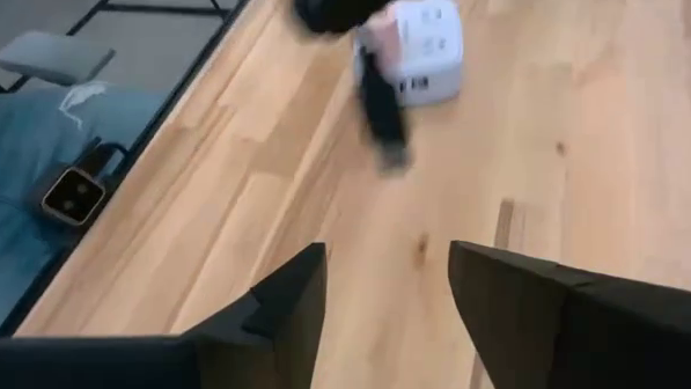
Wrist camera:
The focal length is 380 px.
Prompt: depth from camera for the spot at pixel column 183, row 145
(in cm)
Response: 39.8 centimeters

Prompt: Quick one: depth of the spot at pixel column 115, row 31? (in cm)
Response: 199.2 centimeters

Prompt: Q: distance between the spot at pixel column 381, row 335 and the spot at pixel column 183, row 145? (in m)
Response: 0.283 meters

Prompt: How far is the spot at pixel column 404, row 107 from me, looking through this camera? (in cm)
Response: 36.2 centimeters

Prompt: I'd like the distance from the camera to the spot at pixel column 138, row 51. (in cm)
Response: 184.8 centimeters

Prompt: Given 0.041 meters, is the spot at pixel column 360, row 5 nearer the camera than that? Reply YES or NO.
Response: NO

